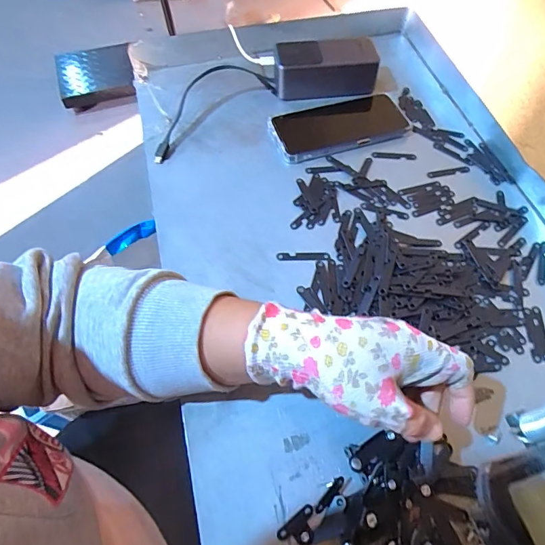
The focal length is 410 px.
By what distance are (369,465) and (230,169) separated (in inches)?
12.92

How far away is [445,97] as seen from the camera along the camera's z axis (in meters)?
0.527

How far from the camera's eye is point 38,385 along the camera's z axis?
12.27 inches

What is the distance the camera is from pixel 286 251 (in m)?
0.411

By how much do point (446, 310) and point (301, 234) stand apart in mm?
158

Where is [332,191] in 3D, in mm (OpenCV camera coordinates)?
(67, -90, 448)

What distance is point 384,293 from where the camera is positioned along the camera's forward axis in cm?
37.9

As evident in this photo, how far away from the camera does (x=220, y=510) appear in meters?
0.309

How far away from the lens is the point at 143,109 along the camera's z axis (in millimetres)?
523

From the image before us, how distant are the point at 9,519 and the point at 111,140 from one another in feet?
5.457

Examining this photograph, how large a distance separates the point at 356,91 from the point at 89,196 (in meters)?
1.213

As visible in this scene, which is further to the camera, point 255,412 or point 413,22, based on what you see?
point 413,22

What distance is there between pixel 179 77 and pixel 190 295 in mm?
388

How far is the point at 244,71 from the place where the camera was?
524 millimetres

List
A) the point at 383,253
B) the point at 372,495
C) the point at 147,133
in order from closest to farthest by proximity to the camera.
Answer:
the point at 372,495 → the point at 383,253 → the point at 147,133

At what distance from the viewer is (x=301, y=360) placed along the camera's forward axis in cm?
26.4

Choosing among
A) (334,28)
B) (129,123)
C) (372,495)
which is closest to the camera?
(372,495)

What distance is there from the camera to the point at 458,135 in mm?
492

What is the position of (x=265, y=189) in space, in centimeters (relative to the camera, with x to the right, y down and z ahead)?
(-0.7, -9.3, 45.6)

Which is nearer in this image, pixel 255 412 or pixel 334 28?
pixel 255 412

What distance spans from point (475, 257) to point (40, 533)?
1.321ft

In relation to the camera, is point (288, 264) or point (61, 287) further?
point (288, 264)

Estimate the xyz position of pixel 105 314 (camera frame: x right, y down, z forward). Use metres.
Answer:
(-0.117, 0.029, 0.302)
